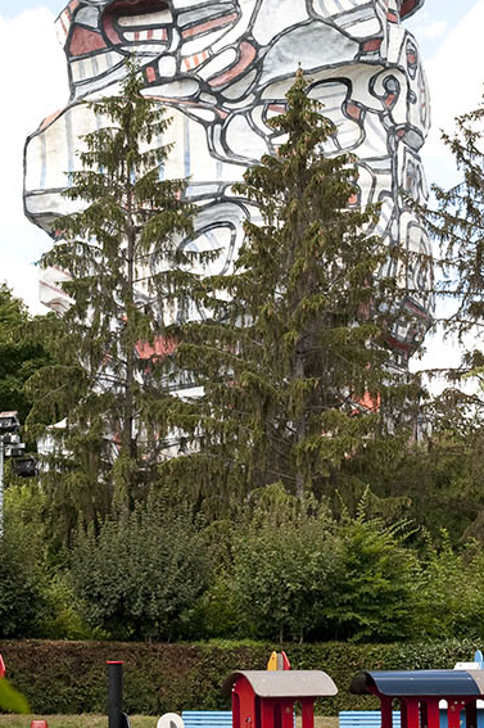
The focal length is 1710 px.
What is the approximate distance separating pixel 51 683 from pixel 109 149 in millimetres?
19072

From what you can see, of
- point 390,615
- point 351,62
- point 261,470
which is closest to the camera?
point 390,615

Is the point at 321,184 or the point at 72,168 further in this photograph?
the point at 72,168

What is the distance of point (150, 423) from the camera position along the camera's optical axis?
4482 cm

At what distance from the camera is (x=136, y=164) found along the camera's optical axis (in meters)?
48.5

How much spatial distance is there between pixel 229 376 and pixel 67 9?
1857 cm

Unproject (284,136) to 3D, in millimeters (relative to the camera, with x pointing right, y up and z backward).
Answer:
(1377, 7400, -55583)

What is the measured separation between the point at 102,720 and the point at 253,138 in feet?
89.3

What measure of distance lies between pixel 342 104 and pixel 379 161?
2.26m

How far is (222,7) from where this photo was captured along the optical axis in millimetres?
55578

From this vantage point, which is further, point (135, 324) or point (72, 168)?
point (72, 168)

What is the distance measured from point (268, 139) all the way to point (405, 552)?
2050cm

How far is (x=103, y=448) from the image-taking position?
46.2 metres

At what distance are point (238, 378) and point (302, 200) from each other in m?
5.12

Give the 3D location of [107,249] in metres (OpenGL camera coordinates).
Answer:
(-3.77, 3.19, -47.61)

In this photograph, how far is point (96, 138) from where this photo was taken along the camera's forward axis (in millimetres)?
48065

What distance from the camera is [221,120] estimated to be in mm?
55433

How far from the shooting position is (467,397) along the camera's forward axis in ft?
141

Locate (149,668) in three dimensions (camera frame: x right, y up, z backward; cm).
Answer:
(-182, -596, -3367)

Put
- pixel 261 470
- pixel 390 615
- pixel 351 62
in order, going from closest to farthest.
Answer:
pixel 390 615 < pixel 261 470 < pixel 351 62

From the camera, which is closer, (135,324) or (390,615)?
(390,615)

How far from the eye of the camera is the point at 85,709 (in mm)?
33180

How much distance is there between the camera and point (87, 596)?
35.6m
